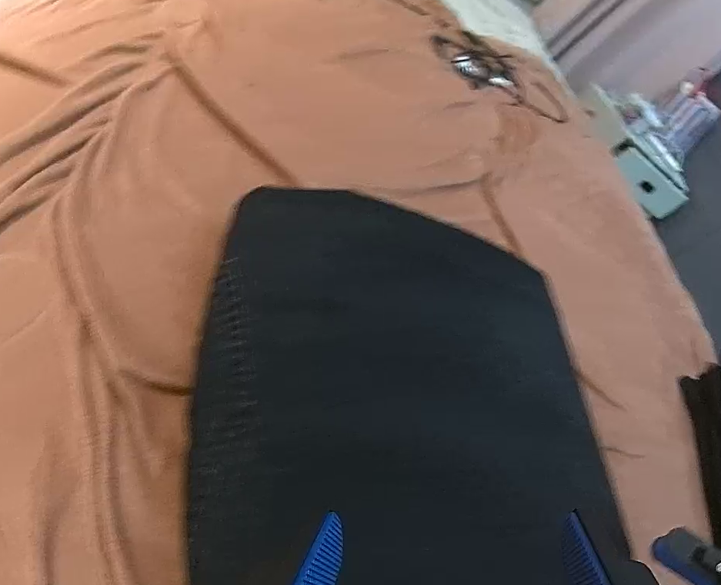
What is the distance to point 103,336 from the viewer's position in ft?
0.684

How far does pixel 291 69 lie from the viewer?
40.5 centimetres

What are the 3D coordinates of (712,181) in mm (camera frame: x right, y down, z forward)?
(1220, -481, 1331)

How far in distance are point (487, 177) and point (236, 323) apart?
0.348 meters

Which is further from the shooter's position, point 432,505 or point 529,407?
point 529,407

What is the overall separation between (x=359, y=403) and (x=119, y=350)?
0.398ft

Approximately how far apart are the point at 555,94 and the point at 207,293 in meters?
0.789

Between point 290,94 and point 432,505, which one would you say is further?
point 290,94

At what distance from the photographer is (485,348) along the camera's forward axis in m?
0.269

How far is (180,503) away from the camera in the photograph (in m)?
0.182

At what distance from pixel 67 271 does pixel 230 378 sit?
0.114 metres

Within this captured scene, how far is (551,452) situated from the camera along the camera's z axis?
9.52 inches

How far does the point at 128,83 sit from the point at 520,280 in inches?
13.14

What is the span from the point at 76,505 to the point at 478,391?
0.209m

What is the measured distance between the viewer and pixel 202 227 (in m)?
0.276

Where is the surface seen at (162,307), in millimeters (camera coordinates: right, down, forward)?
(-104, 4, 234)

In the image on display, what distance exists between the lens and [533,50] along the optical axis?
864mm

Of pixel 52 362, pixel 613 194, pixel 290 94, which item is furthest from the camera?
pixel 613 194

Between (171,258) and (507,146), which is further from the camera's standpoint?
(507,146)

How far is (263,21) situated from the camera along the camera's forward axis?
0.428 m

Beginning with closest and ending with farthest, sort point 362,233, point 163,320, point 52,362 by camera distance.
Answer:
point 52,362 < point 163,320 < point 362,233

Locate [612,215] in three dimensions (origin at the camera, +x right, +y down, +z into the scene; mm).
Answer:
(342, -122, 590)

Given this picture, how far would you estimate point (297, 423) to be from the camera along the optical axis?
0.647ft
